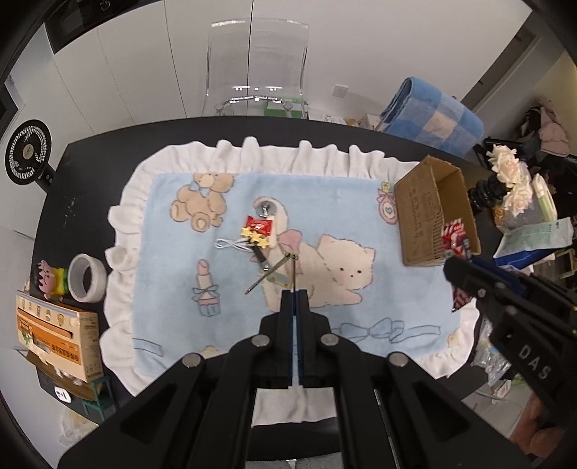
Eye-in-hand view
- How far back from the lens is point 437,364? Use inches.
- Around 14 in.
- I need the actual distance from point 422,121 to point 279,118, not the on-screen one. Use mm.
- That's roughly 572 mm.
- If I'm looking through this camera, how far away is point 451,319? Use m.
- 0.41 m, roughly.
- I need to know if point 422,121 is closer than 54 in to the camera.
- yes
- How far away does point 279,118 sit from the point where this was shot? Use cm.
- Close to 50 cm.
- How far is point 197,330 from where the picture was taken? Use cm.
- 33 cm or so.
